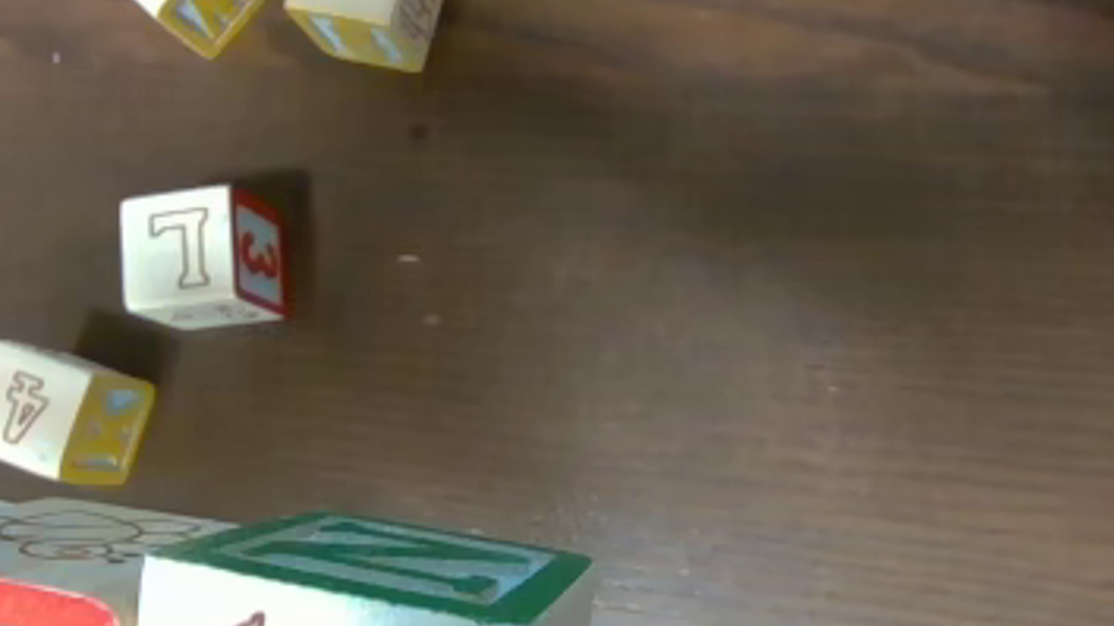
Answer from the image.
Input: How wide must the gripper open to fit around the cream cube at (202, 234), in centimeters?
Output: 3.8 cm
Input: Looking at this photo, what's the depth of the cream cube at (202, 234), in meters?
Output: 0.251 m
